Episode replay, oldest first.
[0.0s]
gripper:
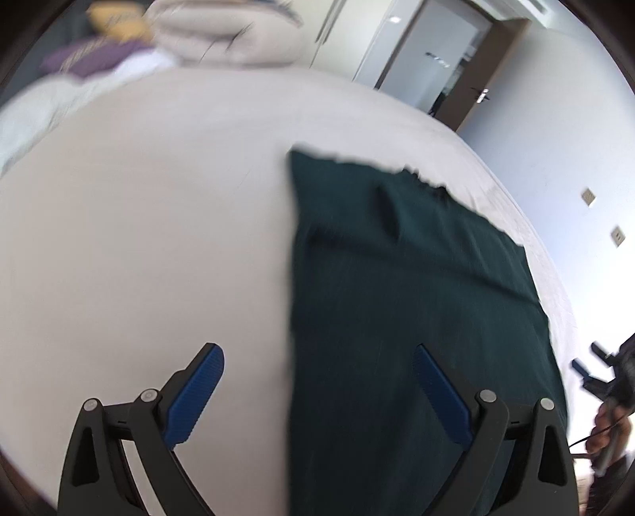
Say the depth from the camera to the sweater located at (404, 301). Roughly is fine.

8 inches

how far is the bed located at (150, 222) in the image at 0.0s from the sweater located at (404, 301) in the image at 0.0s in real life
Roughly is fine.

9 inches

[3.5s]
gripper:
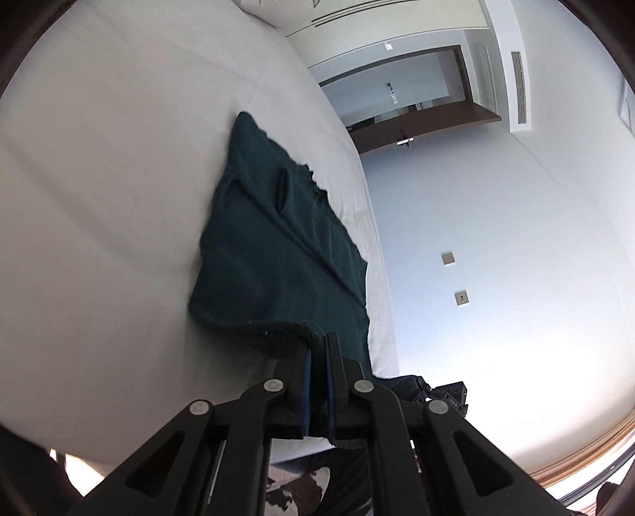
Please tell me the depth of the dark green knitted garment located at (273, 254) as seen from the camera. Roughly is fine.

12 inches

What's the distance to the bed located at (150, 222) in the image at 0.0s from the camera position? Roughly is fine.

7 inches

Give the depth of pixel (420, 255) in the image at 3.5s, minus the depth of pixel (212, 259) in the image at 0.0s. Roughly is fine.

62 inches

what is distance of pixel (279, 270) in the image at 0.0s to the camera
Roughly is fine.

8 inches

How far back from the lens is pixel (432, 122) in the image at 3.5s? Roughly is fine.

81 inches

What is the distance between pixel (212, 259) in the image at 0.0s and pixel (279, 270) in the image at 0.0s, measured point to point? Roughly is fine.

2 inches

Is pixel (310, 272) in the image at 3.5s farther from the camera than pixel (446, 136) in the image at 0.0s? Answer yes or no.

No

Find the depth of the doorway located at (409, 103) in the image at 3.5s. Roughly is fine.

127 inches

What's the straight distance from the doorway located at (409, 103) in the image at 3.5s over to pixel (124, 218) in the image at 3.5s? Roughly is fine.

181 inches

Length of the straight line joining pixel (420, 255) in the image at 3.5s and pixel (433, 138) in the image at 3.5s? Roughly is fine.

58 inches

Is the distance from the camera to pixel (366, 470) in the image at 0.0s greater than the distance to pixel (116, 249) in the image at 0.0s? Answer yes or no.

No

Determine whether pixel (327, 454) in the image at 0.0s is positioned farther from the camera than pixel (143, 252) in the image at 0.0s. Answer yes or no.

No

